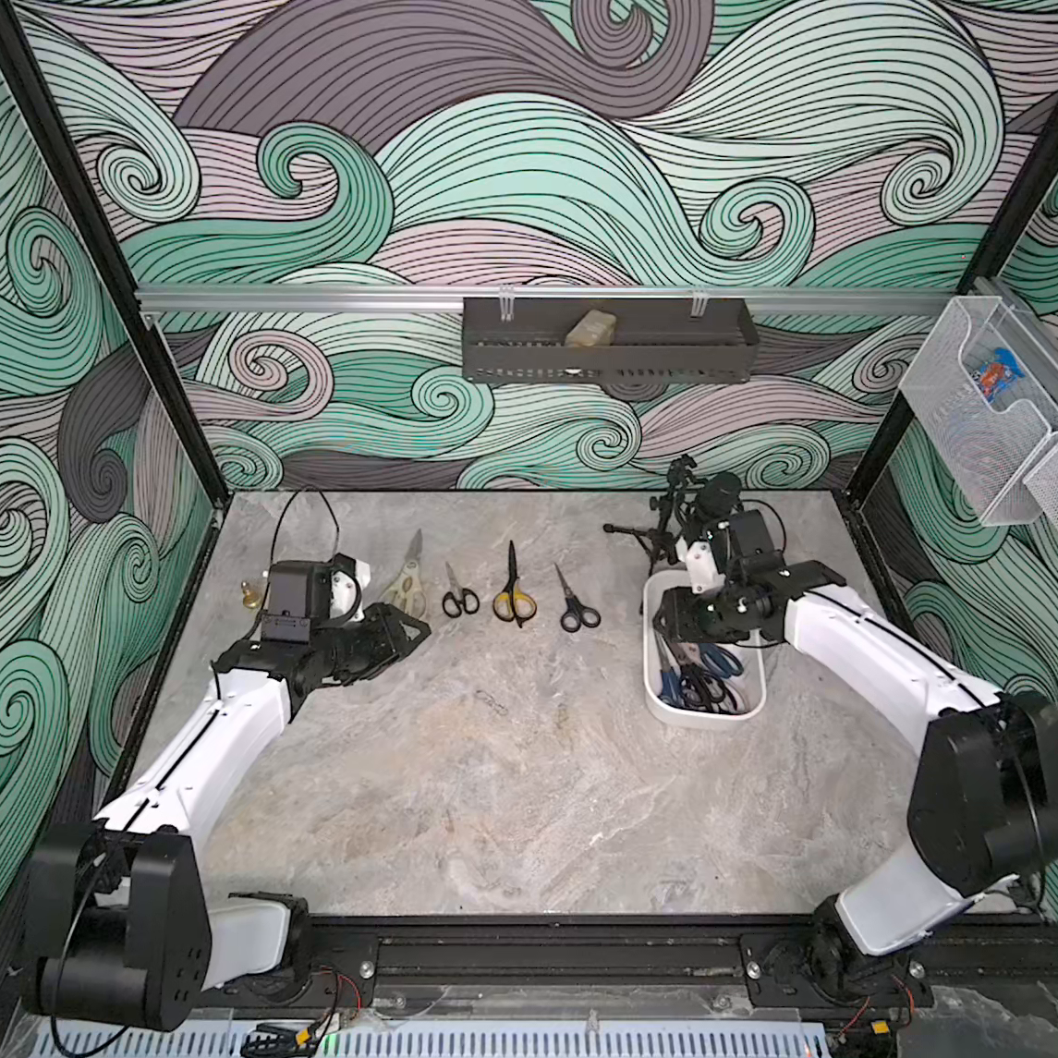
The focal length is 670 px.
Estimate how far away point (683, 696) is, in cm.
95.2
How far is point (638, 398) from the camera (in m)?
1.13
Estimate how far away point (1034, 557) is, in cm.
87.0
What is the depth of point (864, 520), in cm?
126.6
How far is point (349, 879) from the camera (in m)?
0.82
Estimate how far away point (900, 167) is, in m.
0.85
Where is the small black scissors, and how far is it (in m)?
(457, 601), 1.082 m
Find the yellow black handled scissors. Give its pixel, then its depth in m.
(513, 601), 1.073 m
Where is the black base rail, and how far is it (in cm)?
(977, 967), 76.2 cm
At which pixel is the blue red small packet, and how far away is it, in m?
(993, 377), 0.856 m
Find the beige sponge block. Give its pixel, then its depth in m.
(594, 328), 0.927 m
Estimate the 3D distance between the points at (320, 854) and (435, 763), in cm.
17.8
